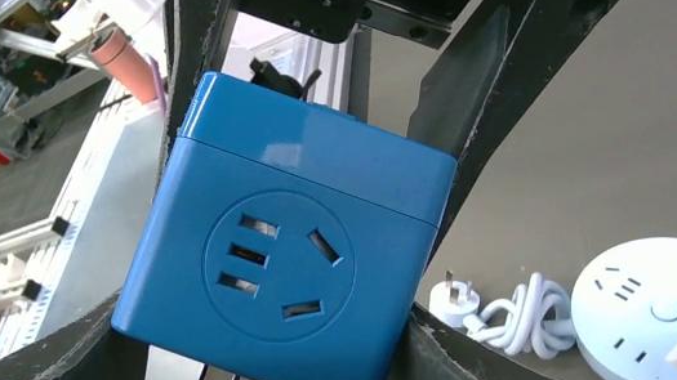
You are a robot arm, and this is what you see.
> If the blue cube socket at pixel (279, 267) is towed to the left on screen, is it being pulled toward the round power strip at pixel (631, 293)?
no
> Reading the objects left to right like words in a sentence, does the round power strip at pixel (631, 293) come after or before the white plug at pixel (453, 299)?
after
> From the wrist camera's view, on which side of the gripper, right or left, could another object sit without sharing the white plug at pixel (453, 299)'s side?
left
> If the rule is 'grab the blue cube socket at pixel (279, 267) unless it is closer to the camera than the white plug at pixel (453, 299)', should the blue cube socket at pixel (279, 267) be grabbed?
no
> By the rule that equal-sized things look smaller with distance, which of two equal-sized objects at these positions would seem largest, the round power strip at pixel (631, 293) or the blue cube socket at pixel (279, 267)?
the blue cube socket
